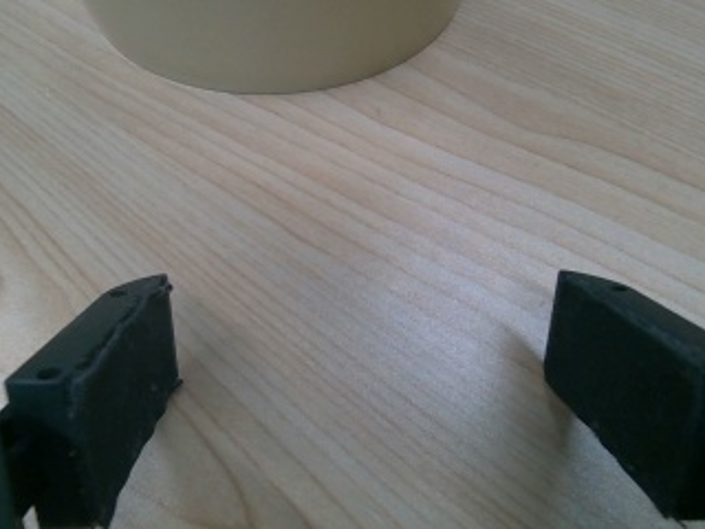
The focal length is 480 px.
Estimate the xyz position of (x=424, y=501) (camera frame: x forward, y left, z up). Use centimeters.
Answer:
(9.1, -1.3, -4.5)

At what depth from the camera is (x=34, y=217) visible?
4.53 inches

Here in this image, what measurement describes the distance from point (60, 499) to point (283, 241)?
0.072 meters

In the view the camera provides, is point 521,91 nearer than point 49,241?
No

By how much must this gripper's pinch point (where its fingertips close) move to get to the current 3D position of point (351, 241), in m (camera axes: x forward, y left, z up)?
(0.005, 0.002, 0.014)

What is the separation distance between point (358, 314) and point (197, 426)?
4.1 cm

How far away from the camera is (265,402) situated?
0.097 m

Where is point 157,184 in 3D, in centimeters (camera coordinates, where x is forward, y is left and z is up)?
(12.2, 5.1, 2.1)

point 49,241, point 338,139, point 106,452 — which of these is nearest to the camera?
point 106,452

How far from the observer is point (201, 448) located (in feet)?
0.302

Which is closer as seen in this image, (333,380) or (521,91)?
(333,380)

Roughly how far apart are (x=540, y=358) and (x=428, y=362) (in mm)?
25

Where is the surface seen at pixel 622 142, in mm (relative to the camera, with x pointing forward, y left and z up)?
(138, -75, 34)

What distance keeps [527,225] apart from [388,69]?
6.5cm

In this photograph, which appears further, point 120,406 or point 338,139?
point 338,139

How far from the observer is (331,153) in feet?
0.429

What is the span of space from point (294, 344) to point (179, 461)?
3.2 centimetres

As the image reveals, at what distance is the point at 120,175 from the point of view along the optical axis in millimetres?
123

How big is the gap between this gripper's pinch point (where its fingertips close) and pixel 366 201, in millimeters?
27

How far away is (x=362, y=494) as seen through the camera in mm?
90

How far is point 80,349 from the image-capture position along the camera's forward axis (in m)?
0.060

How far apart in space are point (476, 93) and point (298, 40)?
55 mm

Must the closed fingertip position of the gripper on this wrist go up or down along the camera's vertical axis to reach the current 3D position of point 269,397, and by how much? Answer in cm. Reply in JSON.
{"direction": "down", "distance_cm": 1.9}

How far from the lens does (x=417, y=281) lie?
11.3 cm

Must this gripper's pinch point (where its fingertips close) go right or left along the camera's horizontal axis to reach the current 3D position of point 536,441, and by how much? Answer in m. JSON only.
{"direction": "right", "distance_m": 0.035}

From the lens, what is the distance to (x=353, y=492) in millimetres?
90

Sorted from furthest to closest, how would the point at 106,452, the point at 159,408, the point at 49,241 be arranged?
1. the point at 49,241
2. the point at 159,408
3. the point at 106,452
